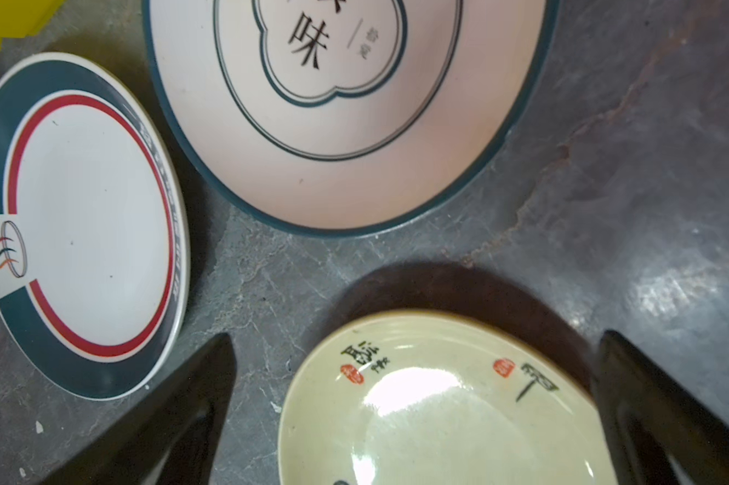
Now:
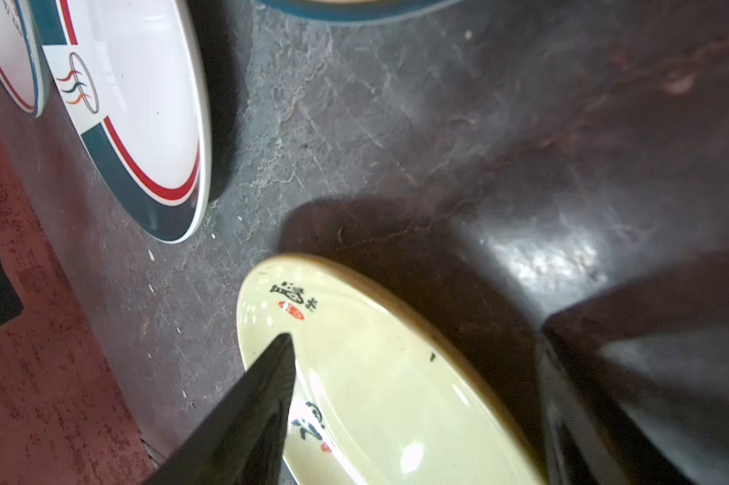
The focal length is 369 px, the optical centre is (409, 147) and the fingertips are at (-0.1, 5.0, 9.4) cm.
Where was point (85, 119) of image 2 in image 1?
[6, 283]
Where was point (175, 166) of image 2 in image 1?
[125, 322]
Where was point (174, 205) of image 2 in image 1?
[113, 361]
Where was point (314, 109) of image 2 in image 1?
[274, 273]
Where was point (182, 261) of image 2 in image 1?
[92, 424]
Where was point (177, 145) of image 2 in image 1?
[134, 302]
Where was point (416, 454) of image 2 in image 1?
out of view
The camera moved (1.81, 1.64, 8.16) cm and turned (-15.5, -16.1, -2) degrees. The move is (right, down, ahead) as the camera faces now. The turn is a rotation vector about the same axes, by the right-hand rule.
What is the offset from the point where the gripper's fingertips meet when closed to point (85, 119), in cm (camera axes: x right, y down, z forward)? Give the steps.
Match in image 1: (6, 283)
Lens distortion: small
Without the rotation = (6, 283) rotated by (15.5, 16.1, 2) degrees = (194, 152)
Disparity in x = 194 - 85 = 109 px
Pixels from centre = 194 - 409 = -215 px
Depth = (focal length * move right - pixels from centre * move ahead) / disparity = (369 * 1.81 - (-215) * 8.16) / 109 = (667.89 - (-1754.4)) / 109 = 2422.29 / 109 = 22.2 cm
Right of the camera = (x - centre x) * depth / focal length = (85 - 409) * 22.2 / 369 = -19.5 cm
Down from the camera = (y - centre y) * depth / focal length = (119 - 147) * 22.2 / 369 = -1.7 cm
Offset = (right, down, depth) - fingertips = (-19.5, -1.7, 22.2) - (-0.1, 5.0, 9.4) = (-19.4, -6.7, 12.8) cm
Would closing now pinch that exact spot? no
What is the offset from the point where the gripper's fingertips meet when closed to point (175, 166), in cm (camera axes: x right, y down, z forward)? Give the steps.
Match in image 1: (125, 322)
Lens distortion: small
Without the rotation = (125, 322) rotated by (15.5, 16.1, 2) degrees = (275, 189)
Disparity in x = 275 - 175 = 100 px
Pixels from centre = 275 - 409 = -134 px
Depth = (focal length * move right - pixels from centre * move ahead) / disparity = (369 * 1.81 - (-134) * 8.16) / 100 = (667.89 - (-1093.44)) / 100 = 1761.33 / 100 = 17.6 cm
Right of the camera = (x - centre x) * depth / focal length = (175 - 409) * 17.6 / 369 = -11.2 cm
Down from the camera = (y - centre y) * depth / focal length = (166 - 147) * 17.6 / 369 = 0.9 cm
Offset = (right, down, depth) - fingertips = (-11.2, 0.9, 17.6) - (-0.1, 5.0, 9.4) = (-11.1, -4.1, 8.2) cm
Would closing now pinch that exact spot? no
